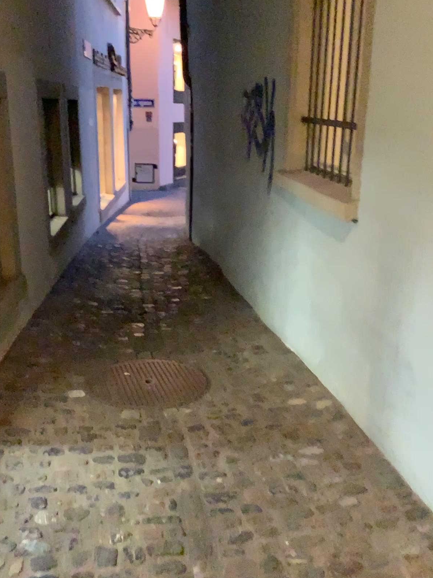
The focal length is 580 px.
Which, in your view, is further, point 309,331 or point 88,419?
point 309,331

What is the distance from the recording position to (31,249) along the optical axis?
418 cm

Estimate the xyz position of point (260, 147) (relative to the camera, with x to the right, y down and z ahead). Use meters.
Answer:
(0.34, -1.08, 4.44)

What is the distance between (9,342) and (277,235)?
1.91m

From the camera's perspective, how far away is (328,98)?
132 inches

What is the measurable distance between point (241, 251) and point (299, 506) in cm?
302

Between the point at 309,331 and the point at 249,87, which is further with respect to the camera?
the point at 249,87

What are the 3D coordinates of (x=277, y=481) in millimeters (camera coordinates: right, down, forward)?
(242, 770, 2352)

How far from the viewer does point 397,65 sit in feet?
7.34

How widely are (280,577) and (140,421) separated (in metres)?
1.18

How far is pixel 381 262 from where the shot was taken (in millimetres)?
2493

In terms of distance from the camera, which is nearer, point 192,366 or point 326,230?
point 326,230

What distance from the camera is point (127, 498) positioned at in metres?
2.24

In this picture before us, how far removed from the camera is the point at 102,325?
4257mm

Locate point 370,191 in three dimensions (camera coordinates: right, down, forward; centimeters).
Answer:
(67, -43, 256)

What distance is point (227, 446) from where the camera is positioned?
2.63 m

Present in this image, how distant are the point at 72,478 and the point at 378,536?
118 centimetres

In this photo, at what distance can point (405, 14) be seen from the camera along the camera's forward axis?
2.16m

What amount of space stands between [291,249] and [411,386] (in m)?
1.68

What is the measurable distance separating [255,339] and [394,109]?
208 cm

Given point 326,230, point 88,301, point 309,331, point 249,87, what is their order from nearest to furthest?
point 326,230
point 309,331
point 249,87
point 88,301

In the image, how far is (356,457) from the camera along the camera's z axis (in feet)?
8.20

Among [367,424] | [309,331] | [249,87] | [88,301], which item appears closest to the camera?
[367,424]
